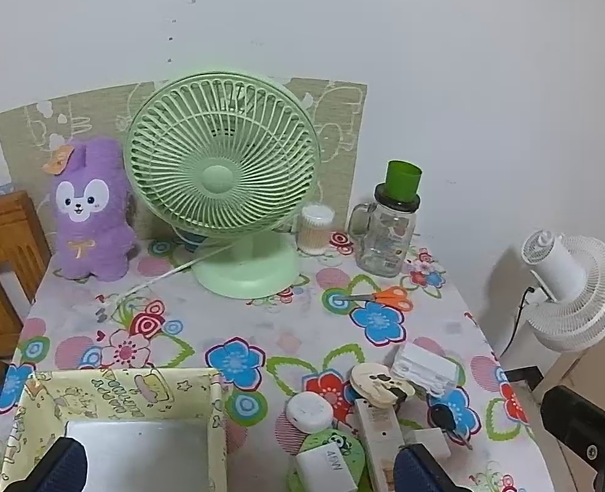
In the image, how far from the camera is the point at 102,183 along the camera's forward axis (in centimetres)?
49.7

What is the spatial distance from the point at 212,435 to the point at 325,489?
12.3 cm

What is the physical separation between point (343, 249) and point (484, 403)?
13.88 inches

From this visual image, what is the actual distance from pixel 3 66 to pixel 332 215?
58.7 cm

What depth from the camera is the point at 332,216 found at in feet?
2.06

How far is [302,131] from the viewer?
0.39m

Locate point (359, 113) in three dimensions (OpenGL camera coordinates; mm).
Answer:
(100, 225, -609)

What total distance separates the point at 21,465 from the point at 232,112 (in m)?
0.38

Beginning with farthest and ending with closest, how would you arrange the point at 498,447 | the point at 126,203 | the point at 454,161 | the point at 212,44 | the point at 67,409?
the point at 454,161 → the point at 126,203 → the point at 212,44 → the point at 498,447 → the point at 67,409

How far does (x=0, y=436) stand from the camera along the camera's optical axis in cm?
29.9

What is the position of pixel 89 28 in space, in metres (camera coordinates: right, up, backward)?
(-0.279, 0.339, -0.422)

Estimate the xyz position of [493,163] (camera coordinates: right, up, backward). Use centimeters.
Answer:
(40.4, 19.2, -71.8)

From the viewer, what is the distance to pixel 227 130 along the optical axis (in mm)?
358

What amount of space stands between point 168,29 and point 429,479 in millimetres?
578

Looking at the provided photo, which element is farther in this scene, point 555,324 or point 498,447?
point 555,324

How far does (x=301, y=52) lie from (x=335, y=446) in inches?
20.98

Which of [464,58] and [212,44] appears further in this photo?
[464,58]

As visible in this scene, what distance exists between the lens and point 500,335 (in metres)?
0.83

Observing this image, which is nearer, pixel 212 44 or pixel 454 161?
pixel 212 44

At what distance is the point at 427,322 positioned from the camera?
55.0cm

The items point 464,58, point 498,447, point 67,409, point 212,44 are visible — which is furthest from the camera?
point 464,58

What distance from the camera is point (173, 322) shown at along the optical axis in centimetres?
48.8

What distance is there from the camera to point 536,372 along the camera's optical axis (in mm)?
1336
